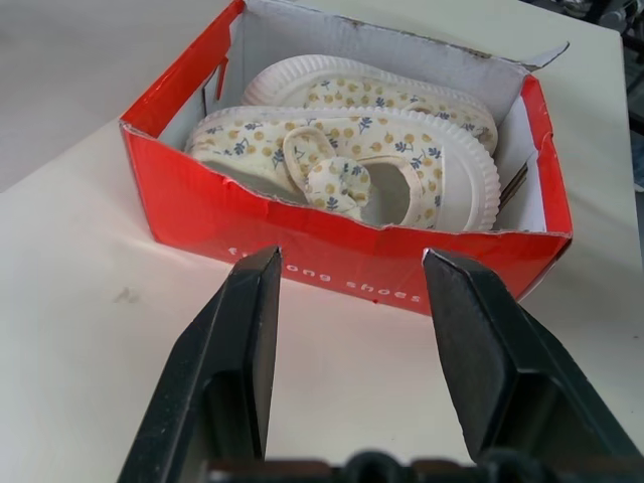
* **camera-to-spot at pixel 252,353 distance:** 62 millimetres
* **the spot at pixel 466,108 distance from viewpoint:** 250 millimetres
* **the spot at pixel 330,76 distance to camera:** 244 millimetres
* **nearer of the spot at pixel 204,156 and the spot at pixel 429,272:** the spot at pixel 429,272
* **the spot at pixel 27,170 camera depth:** 238 millimetres
